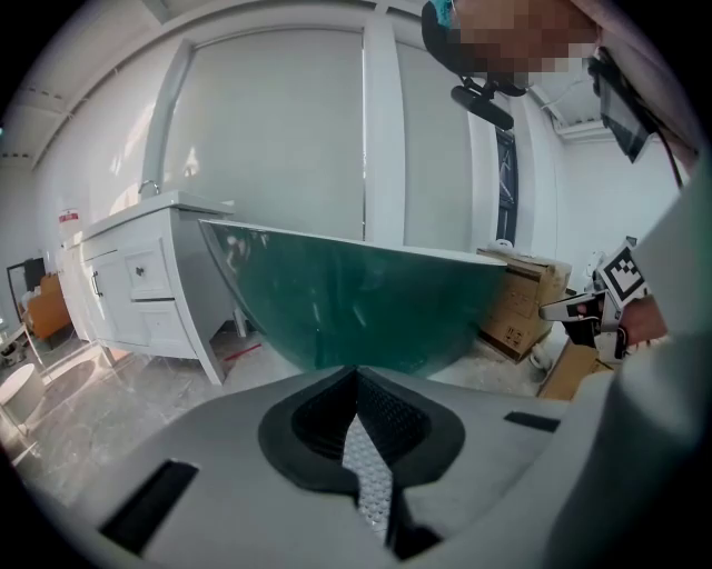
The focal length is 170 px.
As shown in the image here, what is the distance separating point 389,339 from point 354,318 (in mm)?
136

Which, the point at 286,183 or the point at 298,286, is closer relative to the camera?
the point at 298,286

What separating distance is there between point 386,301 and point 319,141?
1.150m

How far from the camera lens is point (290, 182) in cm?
94.2

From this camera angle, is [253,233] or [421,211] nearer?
[253,233]

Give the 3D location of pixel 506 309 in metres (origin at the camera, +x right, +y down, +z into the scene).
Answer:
(0.808, 0.134, 0.719)

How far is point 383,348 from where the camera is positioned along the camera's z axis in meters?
0.433

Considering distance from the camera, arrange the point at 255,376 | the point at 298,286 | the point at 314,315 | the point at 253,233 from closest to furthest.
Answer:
1. the point at 253,233
2. the point at 298,286
3. the point at 314,315
4. the point at 255,376

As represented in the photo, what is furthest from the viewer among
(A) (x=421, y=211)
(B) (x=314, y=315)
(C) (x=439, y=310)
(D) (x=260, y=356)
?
(A) (x=421, y=211)

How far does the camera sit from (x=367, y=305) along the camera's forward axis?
34.9cm

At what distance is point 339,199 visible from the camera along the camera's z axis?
1046mm

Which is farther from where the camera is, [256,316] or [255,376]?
[255,376]

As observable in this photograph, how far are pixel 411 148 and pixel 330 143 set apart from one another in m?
0.586

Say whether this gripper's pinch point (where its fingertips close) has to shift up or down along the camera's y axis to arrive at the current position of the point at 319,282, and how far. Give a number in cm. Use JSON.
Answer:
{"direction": "up", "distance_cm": 5.6}

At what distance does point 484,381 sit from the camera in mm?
598

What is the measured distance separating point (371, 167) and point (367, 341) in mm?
1047

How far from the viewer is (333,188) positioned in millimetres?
1014

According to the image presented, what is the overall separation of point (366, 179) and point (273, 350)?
3.953ft

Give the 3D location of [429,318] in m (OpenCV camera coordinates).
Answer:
(0.209, 0.096, 0.446)

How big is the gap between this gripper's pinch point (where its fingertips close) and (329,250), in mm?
203

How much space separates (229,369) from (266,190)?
3.452 ft

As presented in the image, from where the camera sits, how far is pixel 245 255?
0.263 meters

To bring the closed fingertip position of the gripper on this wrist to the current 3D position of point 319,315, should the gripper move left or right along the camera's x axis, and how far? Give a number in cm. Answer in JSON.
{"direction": "left", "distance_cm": 8.0}

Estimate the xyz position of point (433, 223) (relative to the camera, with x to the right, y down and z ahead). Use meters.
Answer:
(0.616, -0.480, 1.224)

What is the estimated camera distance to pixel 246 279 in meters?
0.294

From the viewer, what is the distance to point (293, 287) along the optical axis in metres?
0.297

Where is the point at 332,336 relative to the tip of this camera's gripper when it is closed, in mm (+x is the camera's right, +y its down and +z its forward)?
(-61, 64, 260)
